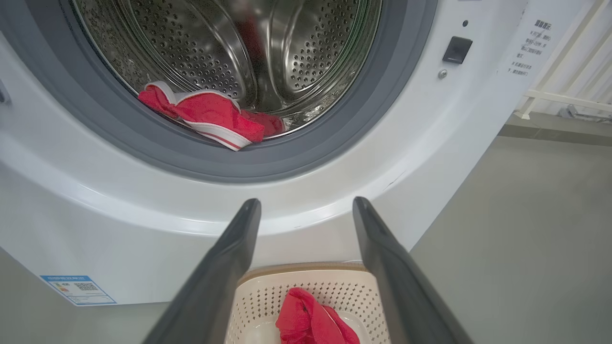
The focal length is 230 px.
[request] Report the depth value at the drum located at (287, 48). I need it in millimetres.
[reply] 503 millimetres
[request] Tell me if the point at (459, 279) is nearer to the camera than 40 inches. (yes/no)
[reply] yes
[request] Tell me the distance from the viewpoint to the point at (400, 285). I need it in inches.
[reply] 2.6 inches
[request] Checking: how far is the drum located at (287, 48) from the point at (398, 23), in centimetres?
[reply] 36.2 centimetres
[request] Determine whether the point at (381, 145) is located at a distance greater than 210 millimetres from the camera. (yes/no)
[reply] yes
